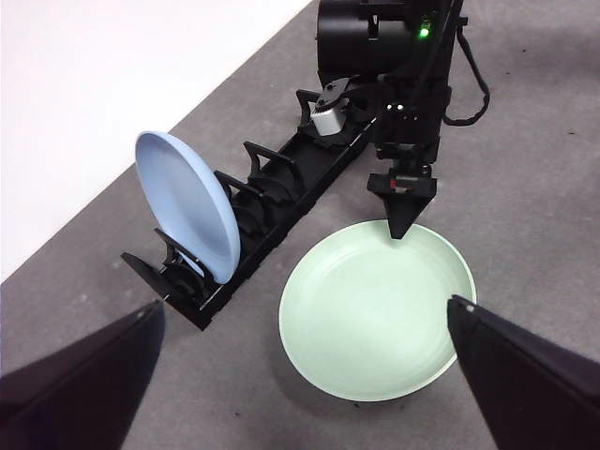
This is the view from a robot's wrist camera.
What's the camera depth reading for the plate rack at (x=273, y=187)? Use cm. Tell me briefly.
Answer: Roughly 59.3 centimetres.
Are the camera and the green plate at (x=375, y=319) more than 34 centimetres apart? Write 1 for yes and 0 for no.
Answer: 1
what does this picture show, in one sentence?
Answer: It shows two plates, one standing in a black rack and one lying on a grey surface, with a black robot arm nearby.
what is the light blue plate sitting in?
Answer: The light blue plate is sitting in a black rack.
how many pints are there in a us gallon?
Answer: There are 8 pints in a US gallon.
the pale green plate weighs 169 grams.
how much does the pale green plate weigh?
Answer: 169 grams
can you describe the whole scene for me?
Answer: A pale green plate lies on a grey surface, and a light blue plate stands in a black rack beside it. A black robot arm with a small green light reaches in from the top. Blurry dark gripper fingers show at the bottom corners, and the upper left is plain white.
Does the camera see the blue plate at (x=183, y=202) at a greater distance than the point at (x=303, y=380)? Write 1 for yes and 0 for no.
Answer: 1
